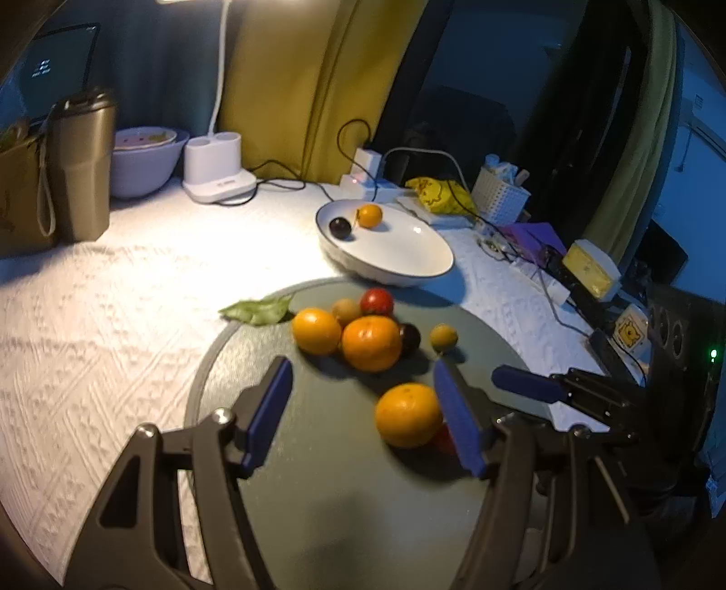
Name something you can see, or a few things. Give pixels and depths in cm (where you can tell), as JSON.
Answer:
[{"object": "metal tumbler", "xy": [81, 163]}, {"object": "small brownish fruit", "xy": [443, 336], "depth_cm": 23.0}, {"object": "round grey board", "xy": [317, 476], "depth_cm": 13.5}, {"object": "dark fruit", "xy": [340, 227], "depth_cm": 32.1}, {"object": "bowl", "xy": [140, 159], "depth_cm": 22.4}, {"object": "white plate", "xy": [408, 263], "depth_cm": 33.7}]

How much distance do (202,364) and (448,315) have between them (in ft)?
0.782

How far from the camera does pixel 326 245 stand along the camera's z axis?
0.925 ft

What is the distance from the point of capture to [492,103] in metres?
0.570

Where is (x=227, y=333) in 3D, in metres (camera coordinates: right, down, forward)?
(-0.100, 0.030, 0.189)

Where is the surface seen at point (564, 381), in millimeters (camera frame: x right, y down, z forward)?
(144, 63, 151)

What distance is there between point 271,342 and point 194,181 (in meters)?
0.288

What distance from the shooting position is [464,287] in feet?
1.137

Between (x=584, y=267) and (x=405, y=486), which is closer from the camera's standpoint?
(x=405, y=486)

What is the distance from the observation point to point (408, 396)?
15.3 cm

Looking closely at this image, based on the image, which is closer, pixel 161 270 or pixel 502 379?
pixel 502 379

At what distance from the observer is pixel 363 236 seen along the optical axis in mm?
353

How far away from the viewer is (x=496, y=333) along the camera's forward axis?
0.286m

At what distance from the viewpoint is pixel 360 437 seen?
0.163 m

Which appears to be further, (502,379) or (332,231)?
(332,231)

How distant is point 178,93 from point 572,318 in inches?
28.67

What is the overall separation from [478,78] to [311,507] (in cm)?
81.2

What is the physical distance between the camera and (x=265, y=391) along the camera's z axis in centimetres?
8.7
